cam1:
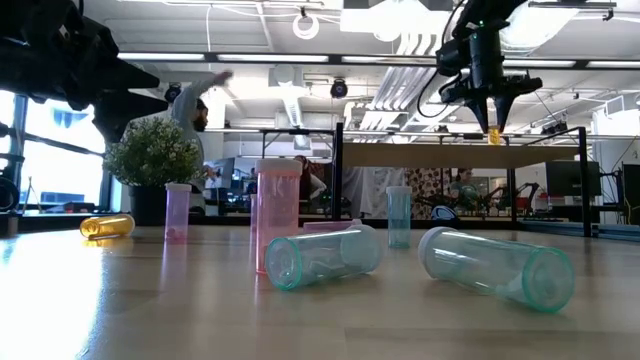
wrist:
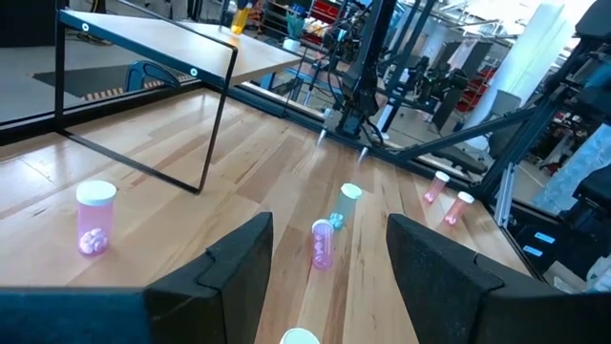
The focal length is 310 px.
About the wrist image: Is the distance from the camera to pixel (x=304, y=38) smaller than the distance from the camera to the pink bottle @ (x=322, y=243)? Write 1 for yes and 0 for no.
0
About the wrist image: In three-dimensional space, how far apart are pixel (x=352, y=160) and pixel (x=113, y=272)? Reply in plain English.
20.2 inches
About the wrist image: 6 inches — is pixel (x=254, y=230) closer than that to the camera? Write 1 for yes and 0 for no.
1
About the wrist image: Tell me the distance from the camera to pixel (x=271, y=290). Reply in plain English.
About 11.7 inches.
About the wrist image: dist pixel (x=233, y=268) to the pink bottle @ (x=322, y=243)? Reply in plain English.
I'd say 12.5 inches.
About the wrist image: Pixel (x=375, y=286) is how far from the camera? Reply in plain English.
Close to 13.9 inches.
